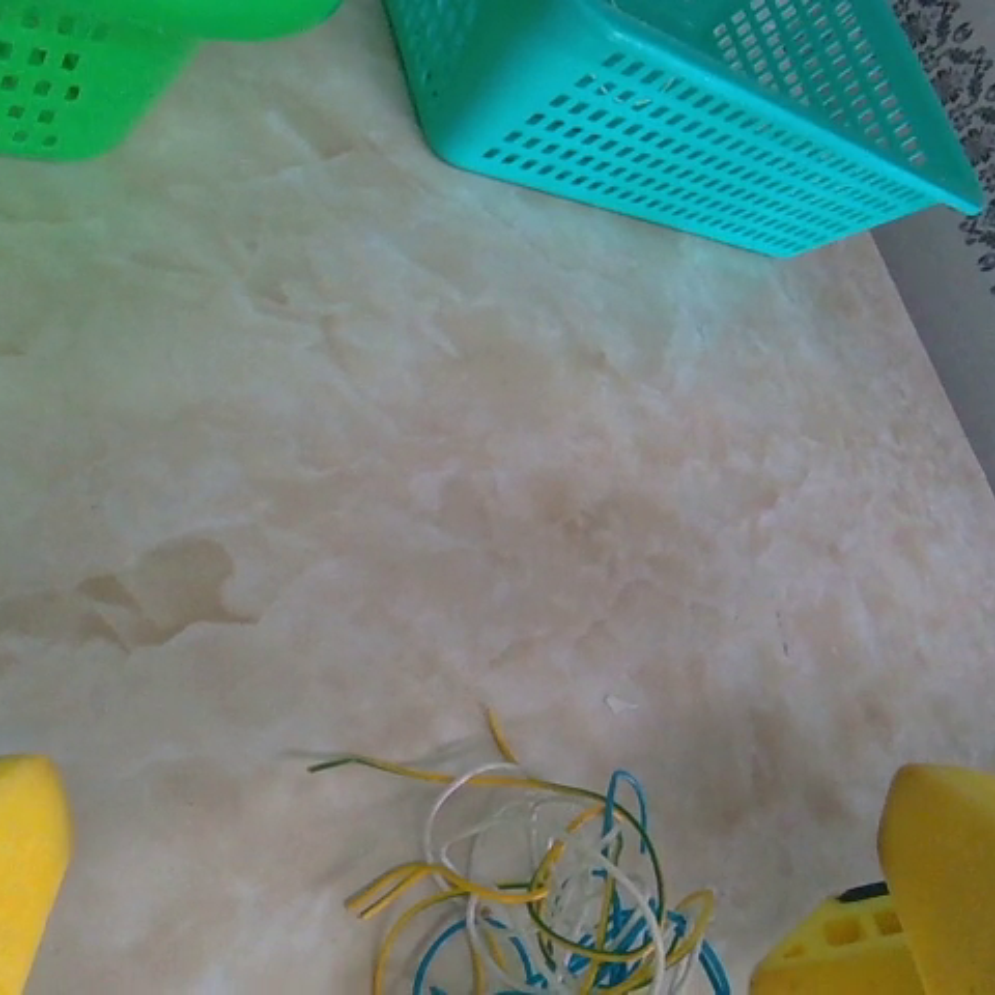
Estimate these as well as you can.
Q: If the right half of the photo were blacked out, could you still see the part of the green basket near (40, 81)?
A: yes
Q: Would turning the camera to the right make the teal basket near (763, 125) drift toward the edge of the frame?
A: no
